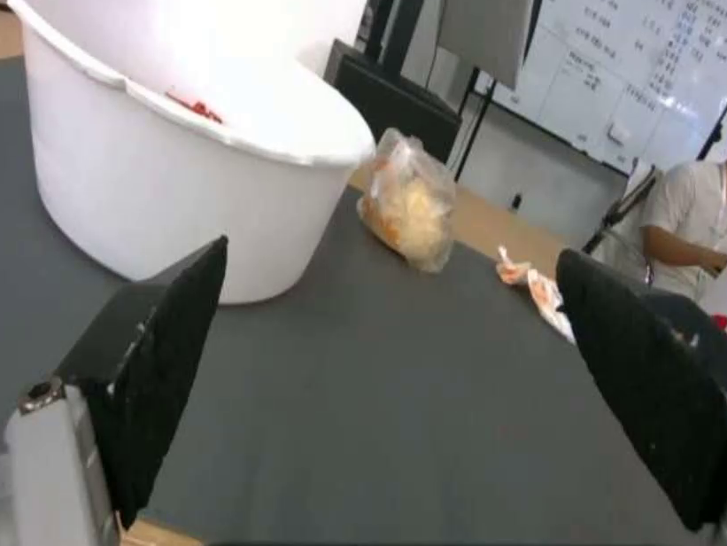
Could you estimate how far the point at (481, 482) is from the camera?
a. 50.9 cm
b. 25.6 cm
b
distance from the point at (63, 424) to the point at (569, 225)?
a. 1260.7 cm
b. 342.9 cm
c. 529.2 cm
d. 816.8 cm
b
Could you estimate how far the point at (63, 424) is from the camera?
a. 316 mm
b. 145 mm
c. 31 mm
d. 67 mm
d
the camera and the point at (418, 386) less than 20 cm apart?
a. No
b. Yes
a
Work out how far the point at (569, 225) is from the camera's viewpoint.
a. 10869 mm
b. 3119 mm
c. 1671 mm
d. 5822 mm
b
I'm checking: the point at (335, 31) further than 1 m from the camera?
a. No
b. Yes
a
